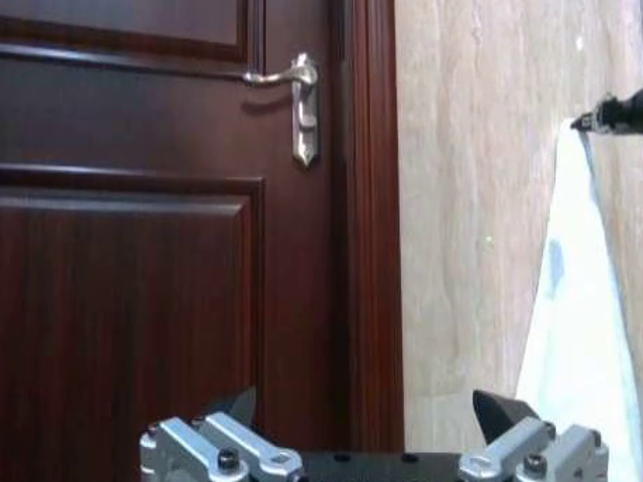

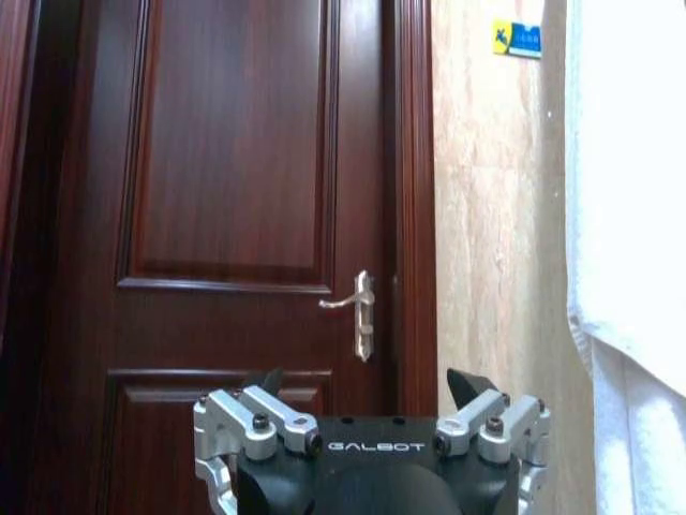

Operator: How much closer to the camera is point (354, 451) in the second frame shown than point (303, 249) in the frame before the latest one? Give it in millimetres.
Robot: 612
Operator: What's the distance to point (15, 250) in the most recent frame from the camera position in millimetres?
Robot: 572
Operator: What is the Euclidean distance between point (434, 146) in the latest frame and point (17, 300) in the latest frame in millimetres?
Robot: 794
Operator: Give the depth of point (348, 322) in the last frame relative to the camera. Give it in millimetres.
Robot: 749
